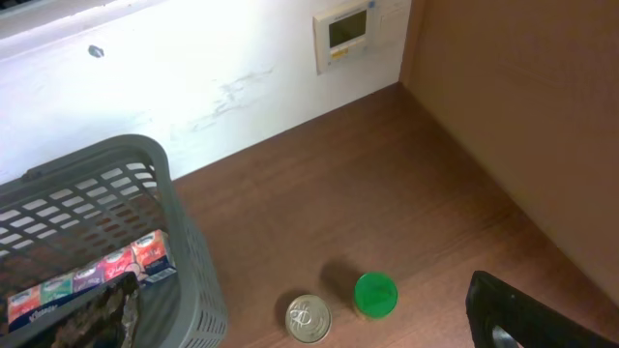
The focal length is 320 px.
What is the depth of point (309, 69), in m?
0.647
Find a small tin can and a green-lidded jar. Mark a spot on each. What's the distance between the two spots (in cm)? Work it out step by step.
Small tin can: at (308, 313), depth ≈ 51.9 cm
Green-lidded jar: at (374, 288), depth ≈ 48.1 cm
Difference in the image plane ≈ 11.7 cm
Depth difference = 51.9 - 48.1 = 3.8 cm
Total distance = √(difference in the image plane² + depth difference²) = √(11.7² + 3.8²) = 12.3 cm
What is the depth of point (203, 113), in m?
0.612
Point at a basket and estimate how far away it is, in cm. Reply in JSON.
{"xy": [89, 201], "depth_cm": 46.5}
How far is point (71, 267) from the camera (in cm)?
55.3
